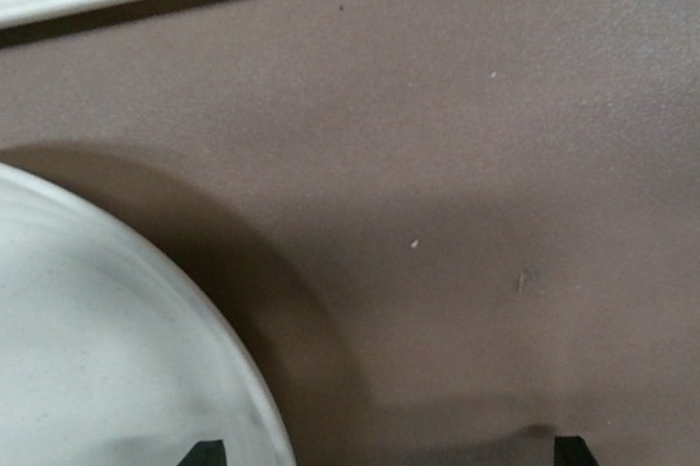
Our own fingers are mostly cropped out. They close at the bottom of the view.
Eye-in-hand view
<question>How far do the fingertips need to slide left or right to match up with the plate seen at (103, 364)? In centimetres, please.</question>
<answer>8.4cm to the left, roughly.</answer>
